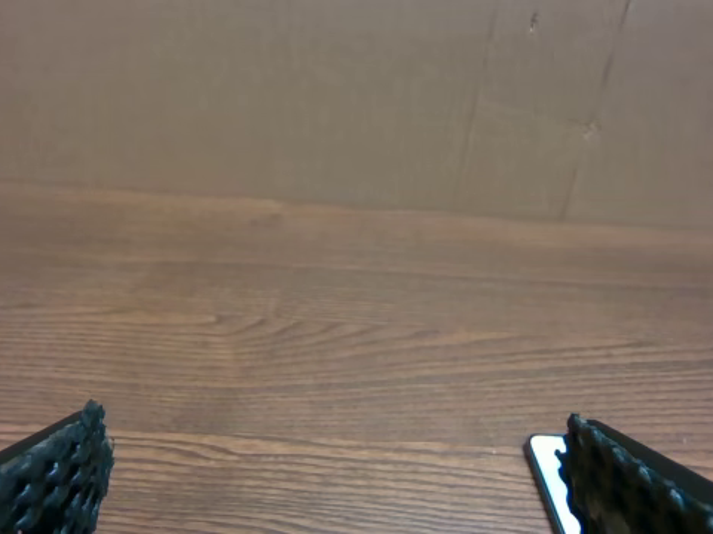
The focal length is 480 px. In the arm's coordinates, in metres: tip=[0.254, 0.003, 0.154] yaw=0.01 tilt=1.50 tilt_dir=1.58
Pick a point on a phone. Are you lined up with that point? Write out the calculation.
Phone: at (545, 444)
Going straight down, the gripper lands: below the picture
Gap right in the picture ≈ 0.143 m
Gap up in the picture ≈ 0.143 m
Picture right, in the arm's axes = (cos(yaw), sin(yaw)) = (cos(0.01), sin(0.01)) = (1.000, 0.010)
Picture up, in the arm's axes = (-sin(yaw), cos(yaw)) = (-0.010, 1.000)
Move = gap right × picture right + gap up × picture up = 0.143 × (1.000, 0.010) + 0.143 × (-0.010, 1.000) = (0.142, 0.144) m
New position = tip + move = (0.254, 0.003) + (0.142, 0.144) = (0.396, 0.147) m
Length of the move = √(0.142² + 0.144²) = 0.202 m
Lined up (within 0.02 m)? 0.202 ≥ 0.02, so no
